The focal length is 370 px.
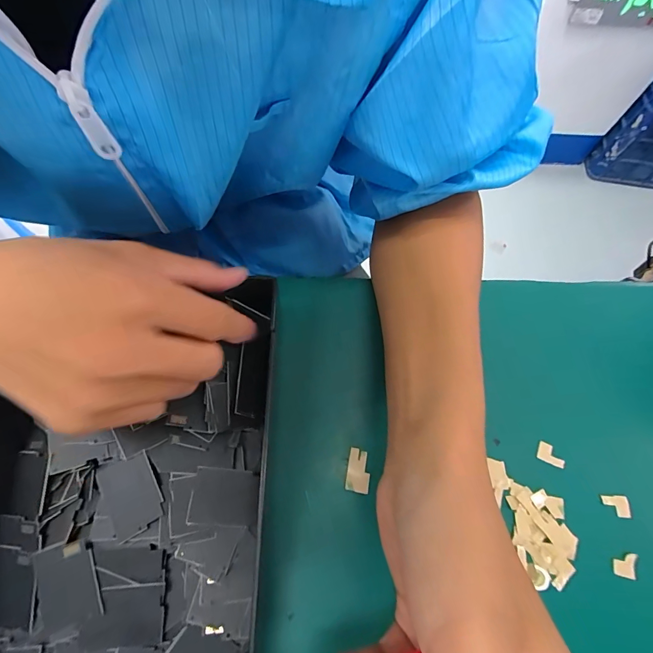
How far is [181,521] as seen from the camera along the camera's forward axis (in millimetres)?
209

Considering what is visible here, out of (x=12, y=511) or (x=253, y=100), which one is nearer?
(x=253, y=100)

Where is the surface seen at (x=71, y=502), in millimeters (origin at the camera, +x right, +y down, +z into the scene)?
(-150, 103, 216)

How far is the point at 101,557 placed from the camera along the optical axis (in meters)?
0.205

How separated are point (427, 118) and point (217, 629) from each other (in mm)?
295

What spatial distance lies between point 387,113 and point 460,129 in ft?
0.134

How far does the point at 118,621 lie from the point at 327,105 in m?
0.309

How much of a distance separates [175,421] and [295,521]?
0.333 feet

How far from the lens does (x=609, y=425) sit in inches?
24.37

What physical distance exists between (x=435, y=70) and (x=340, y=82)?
52mm

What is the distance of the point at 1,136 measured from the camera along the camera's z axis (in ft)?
0.570

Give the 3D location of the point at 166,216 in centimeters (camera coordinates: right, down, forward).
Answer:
(-10.1, -6.9, 23.2)

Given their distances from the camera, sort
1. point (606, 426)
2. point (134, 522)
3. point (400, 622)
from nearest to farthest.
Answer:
1. point (400, 622)
2. point (134, 522)
3. point (606, 426)

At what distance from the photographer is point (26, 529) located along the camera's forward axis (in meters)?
0.207

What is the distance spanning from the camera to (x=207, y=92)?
6.94 inches

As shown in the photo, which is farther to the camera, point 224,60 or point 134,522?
point 134,522

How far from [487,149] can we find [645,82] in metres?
1.390

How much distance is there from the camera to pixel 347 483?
0.817 feet

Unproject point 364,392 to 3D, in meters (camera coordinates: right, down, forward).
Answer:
(0.028, 0.049, 0.273)

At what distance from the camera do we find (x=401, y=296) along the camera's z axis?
0.249 m

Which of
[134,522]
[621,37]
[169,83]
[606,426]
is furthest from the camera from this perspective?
[621,37]

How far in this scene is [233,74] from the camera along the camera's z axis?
17.4 centimetres
